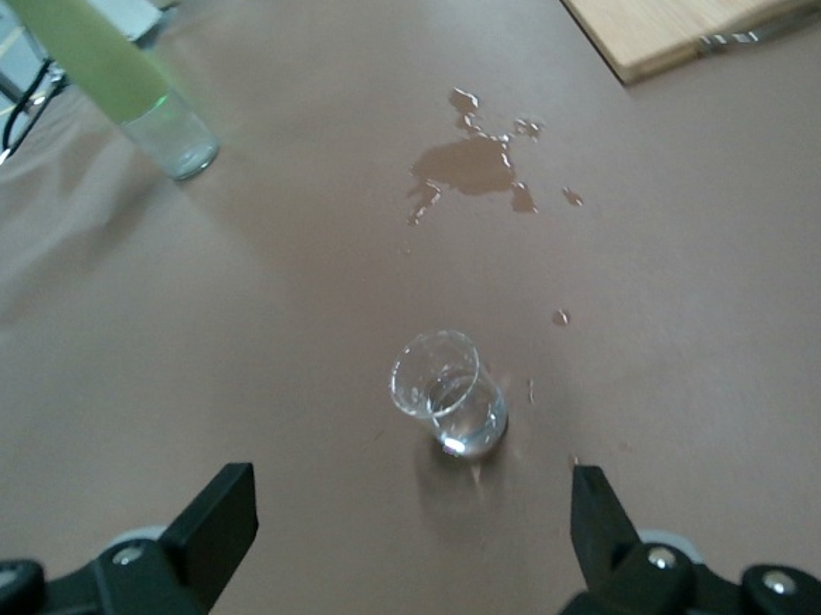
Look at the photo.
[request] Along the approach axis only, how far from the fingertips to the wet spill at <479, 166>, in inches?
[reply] Roughly 12 in.
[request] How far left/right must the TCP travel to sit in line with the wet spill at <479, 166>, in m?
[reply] 0.03 m right.
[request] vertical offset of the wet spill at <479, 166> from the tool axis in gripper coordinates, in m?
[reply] 0.12 m up.
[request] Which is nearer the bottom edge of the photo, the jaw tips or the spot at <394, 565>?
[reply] The spot at <394, 565>.
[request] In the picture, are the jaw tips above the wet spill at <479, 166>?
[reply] No.
